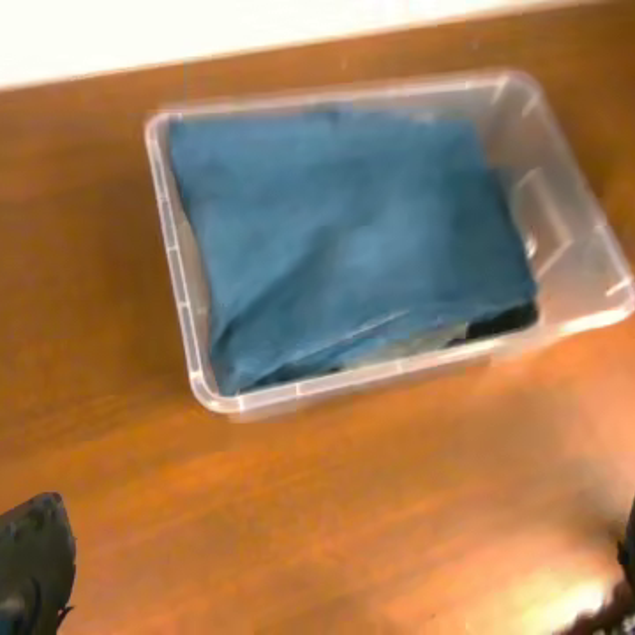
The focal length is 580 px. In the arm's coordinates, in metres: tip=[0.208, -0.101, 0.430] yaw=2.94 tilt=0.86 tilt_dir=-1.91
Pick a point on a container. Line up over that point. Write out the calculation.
Container: pixel (163, 177)
Where the gripper would land: (272, 549)
Error right in the image ≈ -0.112 m
Error up in the image ≈ 0.285 m
Image right, in the arm's axes = (cos(yaw), sin(yaw)) = (cos(2.94), sin(2.94)) = (-0.980, 0.200)
Image up, in the arm's axes = (-sin(yaw), cos(yaw)) = (-0.200, -0.980)
Move = error right * image right + error up * image up = -0.112 * (-0.980, 0.200) + 0.285 * (-0.200, -0.980) = (0.053, -0.302) m
Goal = tip + move = (0.208, -0.101) + (0.053, -0.302) = (0.261, -0.403) m
Length of the move = sqrt(0.053^2 + (-0.302)^2) = 0.307 m
Lined up before the move (within 0.02 m)? 0.307 >= 0.02, so no
